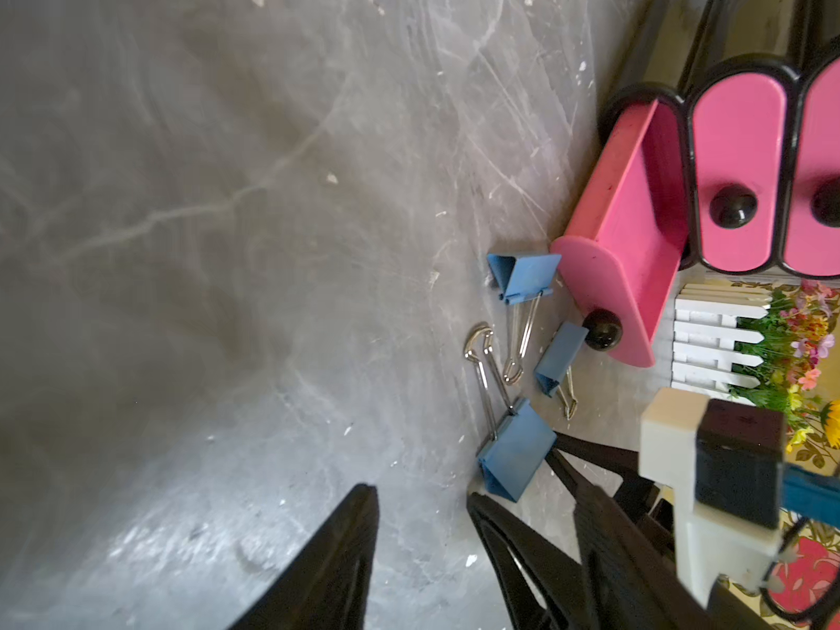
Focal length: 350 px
gripper advance to level with the blue binder clip at 519,442: 9.8 cm
hand lateral shift for the blue binder clip at 519,442: Right: 3.0 cm
